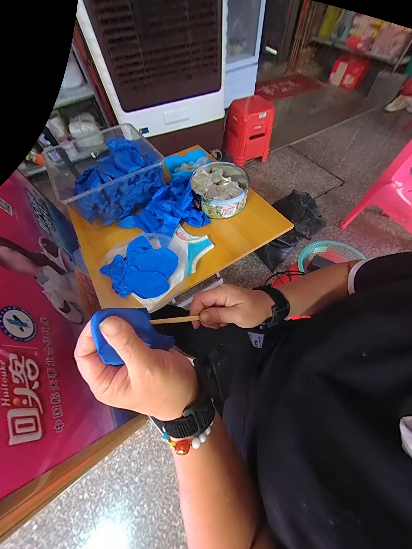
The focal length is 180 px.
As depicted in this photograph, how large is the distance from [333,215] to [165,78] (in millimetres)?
1236

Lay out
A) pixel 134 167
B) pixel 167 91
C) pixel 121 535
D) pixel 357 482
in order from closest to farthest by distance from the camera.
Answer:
pixel 357 482 → pixel 134 167 → pixel 121 535 → pixel 167 91

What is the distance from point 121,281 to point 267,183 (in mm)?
1285

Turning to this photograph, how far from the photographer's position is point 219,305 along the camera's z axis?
0.267 meters

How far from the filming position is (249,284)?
989mm

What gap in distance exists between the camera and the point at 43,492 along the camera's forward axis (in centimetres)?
29.5

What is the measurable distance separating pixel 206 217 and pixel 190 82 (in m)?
0.935

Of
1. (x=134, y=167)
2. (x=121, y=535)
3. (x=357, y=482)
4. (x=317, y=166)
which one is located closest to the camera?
(x=357, y=482)

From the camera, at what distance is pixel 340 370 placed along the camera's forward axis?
0.635ft

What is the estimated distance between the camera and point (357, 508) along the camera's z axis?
12.3 cm

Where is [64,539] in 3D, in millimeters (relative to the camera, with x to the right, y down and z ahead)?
(-461, 864, 585)

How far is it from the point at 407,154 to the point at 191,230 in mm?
1013

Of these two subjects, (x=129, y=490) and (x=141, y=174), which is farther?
(x=129, y=490)

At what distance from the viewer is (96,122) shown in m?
1.440

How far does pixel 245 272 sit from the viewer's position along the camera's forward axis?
1.018m

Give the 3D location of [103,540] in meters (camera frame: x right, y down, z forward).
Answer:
(-0.329, 0.860, 0.581)

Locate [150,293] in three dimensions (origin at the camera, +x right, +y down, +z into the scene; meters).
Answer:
(-0.143, 0.048, 0.462)

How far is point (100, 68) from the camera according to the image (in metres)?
0.821

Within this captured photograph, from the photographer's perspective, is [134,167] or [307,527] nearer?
[307,527]

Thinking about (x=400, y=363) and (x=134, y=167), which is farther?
(x=134, y=167)

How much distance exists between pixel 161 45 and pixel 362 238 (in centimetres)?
140.5

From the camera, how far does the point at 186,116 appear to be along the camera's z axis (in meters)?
1.082

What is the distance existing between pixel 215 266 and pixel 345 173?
1459 mm
